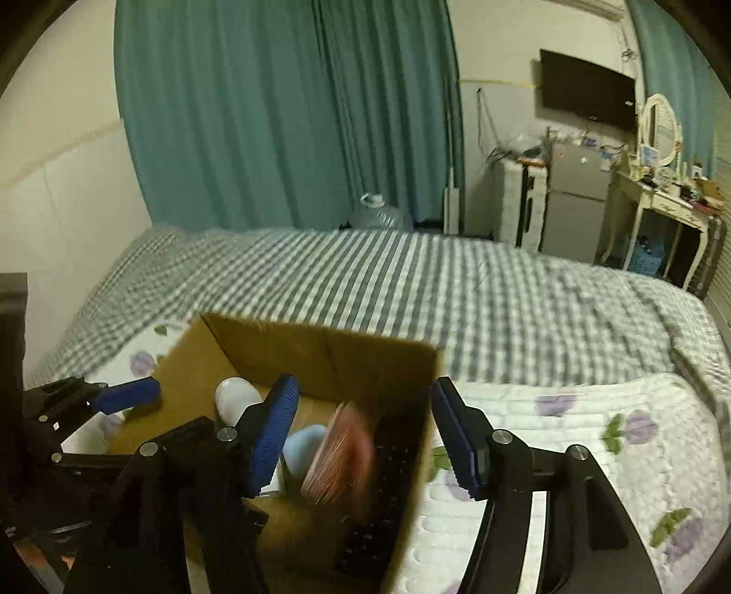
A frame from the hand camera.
1. Work out how far the dark remote at (389, 475) is from the camera's viewpoint. Measure in cm. Leave out the unit.
20.3
2. Work out how far pixel (374, 67) is from the camera's viewpoint. Measure in cm. Leave out the unit.
149.4
3. Work out how far pixel (534, 107) is from the camera's viewpoint. Measure in cm. Leave out the unit.
123.3
4. Work out how far pixel (171, 194) is from the camera's viewpoint. Measure in cm. Leave out the unit.
85.3
